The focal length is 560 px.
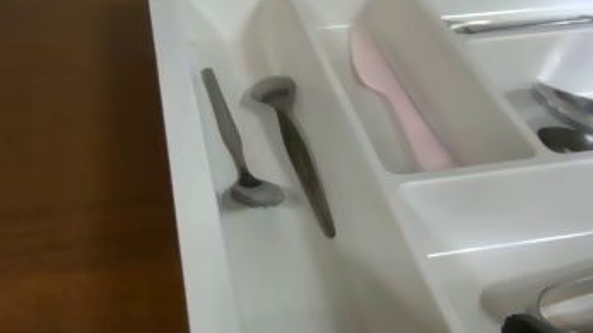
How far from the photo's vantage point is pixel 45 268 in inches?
10.12

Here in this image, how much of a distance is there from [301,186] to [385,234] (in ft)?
0.247

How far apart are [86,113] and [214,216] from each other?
15.4 centimetres

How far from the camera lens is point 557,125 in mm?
355

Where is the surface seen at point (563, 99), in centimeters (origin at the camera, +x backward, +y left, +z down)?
(-36.6, -16.6, -4.2)

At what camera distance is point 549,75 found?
376 mm

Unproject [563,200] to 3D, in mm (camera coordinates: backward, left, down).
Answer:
(-284, -129, 16)

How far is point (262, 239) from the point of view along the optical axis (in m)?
0.283

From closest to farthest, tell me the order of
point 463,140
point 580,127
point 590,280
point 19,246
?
point 19,246 → point 590,280 → point 463,140 → point 580,127

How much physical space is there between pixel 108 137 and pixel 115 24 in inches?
4.92

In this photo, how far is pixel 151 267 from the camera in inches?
10.40

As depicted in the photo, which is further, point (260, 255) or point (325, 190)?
point (325, 190)

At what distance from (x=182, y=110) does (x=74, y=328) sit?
4.48 inches

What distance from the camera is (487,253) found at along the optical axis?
29.0cm

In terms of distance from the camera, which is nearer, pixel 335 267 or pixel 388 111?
pixel 335 267

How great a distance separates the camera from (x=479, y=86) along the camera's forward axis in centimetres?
31.6

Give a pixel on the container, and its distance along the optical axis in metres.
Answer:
[175,151], 0.253 metres

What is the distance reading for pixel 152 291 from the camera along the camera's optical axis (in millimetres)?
256
